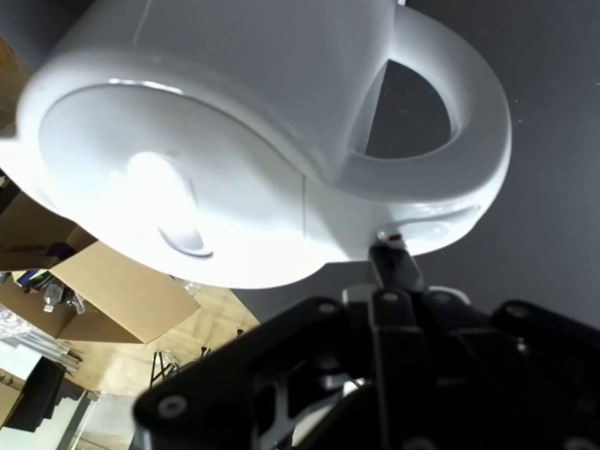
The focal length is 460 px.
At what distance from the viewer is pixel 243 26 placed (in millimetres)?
133

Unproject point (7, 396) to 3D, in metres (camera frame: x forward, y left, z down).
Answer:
(3.448, 2.178, 1.279)

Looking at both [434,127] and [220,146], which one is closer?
[220,146]

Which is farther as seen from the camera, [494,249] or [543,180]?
[494,249]

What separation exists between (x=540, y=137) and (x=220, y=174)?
26.7 cm

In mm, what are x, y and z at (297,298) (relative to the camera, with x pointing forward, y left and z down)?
(585, 3, 94)

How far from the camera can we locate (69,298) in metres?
2.064

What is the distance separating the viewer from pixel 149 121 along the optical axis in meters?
0.134

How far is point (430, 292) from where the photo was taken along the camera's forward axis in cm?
13.2

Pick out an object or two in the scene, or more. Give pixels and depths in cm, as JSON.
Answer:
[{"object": "switch", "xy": [420, 232], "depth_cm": 15.4}, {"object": "kettle", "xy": [244, 94], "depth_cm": 12.5}]

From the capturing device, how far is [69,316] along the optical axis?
216.6 centimetres

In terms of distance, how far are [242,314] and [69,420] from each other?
2874 millimetres

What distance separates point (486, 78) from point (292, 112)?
0.093 m

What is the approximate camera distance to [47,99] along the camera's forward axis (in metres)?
0.140

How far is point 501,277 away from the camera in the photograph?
1.507ft

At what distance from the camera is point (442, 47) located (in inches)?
7.53

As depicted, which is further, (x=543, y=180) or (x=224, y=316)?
(x=224, y=316)

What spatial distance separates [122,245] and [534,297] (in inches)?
16.80
